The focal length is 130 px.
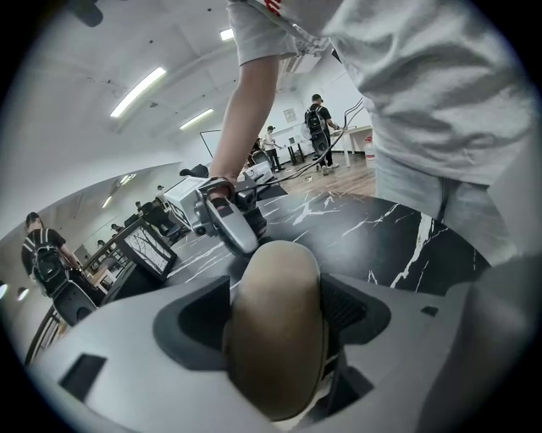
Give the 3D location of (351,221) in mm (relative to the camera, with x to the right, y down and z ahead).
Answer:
(133, 11, 197)

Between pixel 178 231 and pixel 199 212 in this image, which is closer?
pixel 199 212

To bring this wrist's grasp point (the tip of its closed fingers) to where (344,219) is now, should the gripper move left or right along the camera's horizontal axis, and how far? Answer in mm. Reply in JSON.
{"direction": "right", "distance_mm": 117}

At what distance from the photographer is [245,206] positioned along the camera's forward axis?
227mm

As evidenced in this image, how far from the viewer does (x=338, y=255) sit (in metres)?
0.155

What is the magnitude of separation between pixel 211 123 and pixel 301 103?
361.7 cm

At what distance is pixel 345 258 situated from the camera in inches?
5.80

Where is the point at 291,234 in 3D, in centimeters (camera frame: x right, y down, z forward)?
(3.3, 3.7, 23.0)

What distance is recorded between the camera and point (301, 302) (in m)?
0.072

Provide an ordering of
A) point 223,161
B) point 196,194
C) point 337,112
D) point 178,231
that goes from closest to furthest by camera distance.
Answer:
point 196,194, point 223,161, point 178,231, point 337,112

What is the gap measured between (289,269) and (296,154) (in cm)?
516.5

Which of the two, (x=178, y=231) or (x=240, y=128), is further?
(x=178, y=231)

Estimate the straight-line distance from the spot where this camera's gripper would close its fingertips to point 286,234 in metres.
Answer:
0.127

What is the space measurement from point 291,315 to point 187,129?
242.70 inches

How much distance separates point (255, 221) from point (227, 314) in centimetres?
16.9

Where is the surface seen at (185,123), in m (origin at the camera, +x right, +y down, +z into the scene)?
(-3.257, -3.385, 3.605)

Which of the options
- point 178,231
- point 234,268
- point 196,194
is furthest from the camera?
point 178,231

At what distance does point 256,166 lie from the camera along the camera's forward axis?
58.86 inches

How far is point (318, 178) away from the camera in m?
2.505

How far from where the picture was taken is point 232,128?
211mm

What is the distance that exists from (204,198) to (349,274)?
216 millimetres

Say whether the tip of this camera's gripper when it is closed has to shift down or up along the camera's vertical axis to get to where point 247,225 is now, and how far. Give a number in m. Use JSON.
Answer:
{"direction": "up", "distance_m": 0.039}

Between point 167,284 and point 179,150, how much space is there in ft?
19.957

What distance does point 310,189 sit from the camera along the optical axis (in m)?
2.186

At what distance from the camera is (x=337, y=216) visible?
8.81 inches

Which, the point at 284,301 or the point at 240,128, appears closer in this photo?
the point at 284,301

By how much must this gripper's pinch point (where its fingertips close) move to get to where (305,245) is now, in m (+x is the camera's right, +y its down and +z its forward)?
(0.042, -0.004, 0.084)
